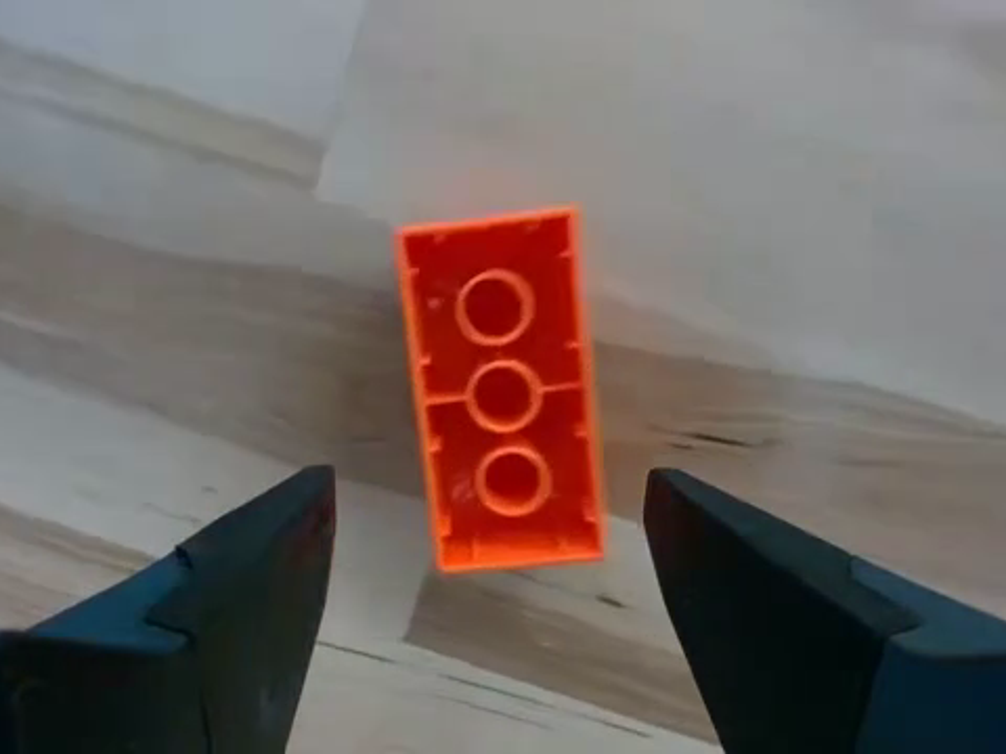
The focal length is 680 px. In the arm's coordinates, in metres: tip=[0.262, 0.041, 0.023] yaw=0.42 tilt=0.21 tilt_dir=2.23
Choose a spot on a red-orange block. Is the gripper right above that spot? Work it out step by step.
Red-orange block: at (499, 396)
Where the gripper would land: (500, 474)
Gap right in the picture ≈ 0.000 m
Gap up in the picture ≈ 0.014 m
Picture right, in the arm's axes = (cos(yaw), sin(yaw)) = (cos(0.42), sin(0.42)) = (0.913, 0.408)
Picture up, in the arm's axes = (-sin(yaw), cos(yaw)) = (-0.408, 0.913)
Move = gap right × picture right + gap up × picture up = 0.000 × (0.913, 0.408) + 0.014 × (-0.408, 0.913) = (-0.006, 0.013) m
New position = tip + move = (0.262, 0.041) + (-0.006, 0.013) = (0.256, 0.054) m
Distance to move = √((-0.006)² + 0.013²) = 0.014 m
Lined up (within 0.02 m)? 0.014 < 0.02, so yes
